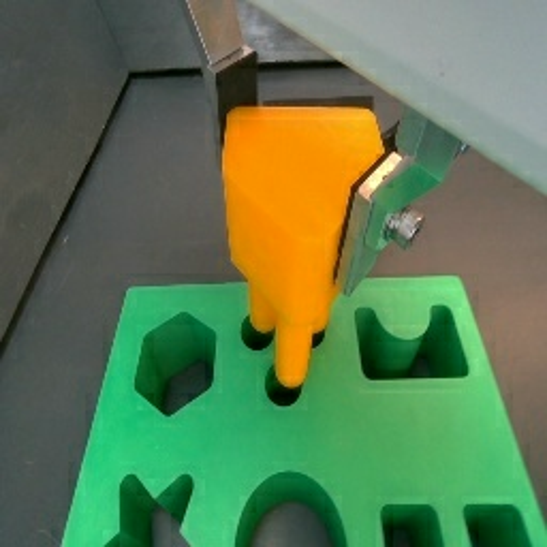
As far as I can tell, the surface at (253,244) is 135 mm from the camera.
As far as I can tell, the surface at (381,345) is 217 mm from the camera.
As far as I can tell, the surface at (516,498) is 159 mm from the camera.
As far as I can tell, the surface at (516,496) is 160 mm from the camera.
As far as I can tell, the surface at (97,293) is 299 mm from the camera.
As far as I can tell, the surface at (496,319) is 262 mm from the camera.
Seen from the camera, the surface at (26,407) lies at a depth of 250 mm.
The distance of the surface at (516,498) from the surface at (496,319) is about 132 mm.
